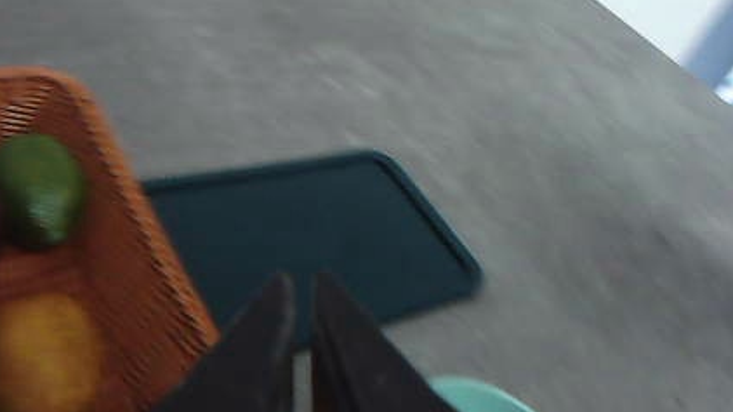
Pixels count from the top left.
How far ahead of the fingertips is the basket @ <134, 261>, measured along the gripper's pointing direction (m)?
0.293 metres
which way to nudge the arm for the basket @ <134, 261>, left or right
left
